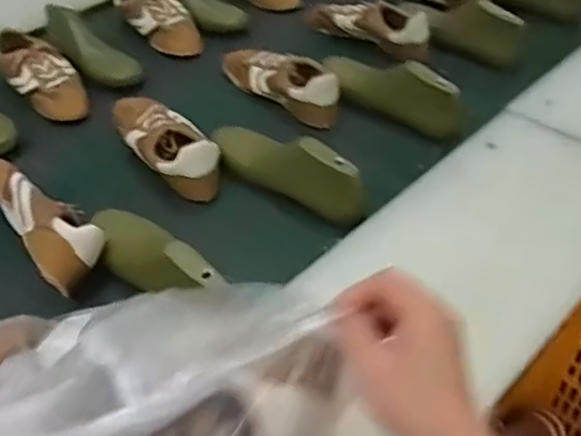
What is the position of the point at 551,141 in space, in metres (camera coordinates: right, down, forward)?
(0.369, -0.108, 0.893)

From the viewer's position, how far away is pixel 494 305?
699 millimetres

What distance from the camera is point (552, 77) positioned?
3.275ft

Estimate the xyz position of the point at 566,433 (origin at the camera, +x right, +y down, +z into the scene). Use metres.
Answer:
(0.442, 0.346, 1.014)

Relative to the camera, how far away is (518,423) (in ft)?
3.320

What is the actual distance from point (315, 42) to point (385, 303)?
975mm

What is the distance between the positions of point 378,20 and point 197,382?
0.944 meters

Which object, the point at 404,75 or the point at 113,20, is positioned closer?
the point at 404,75

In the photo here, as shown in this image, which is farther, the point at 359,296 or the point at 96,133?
the point at 96,133

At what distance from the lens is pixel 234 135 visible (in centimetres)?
89.2

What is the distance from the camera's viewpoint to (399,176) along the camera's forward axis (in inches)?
41.75

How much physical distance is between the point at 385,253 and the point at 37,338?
39.9 centimetres

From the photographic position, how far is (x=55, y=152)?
974mm

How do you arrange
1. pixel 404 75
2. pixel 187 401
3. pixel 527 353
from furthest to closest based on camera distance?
pixel 404 75
pixel 527 353
pixel 187 401

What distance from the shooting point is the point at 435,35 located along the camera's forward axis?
1150mm

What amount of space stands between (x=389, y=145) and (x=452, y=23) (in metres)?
0.272

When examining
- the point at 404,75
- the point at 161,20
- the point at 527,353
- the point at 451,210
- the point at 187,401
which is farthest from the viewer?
the point at 161,20

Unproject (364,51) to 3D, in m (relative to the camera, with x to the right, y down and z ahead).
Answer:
(0.145, -0.326, 1.222)

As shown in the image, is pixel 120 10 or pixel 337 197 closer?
pixel 337 197

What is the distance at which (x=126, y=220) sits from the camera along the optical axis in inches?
29.91

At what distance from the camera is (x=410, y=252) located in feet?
2.431

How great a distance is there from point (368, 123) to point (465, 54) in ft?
0.827

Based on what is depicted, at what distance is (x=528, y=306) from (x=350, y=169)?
26.5cm
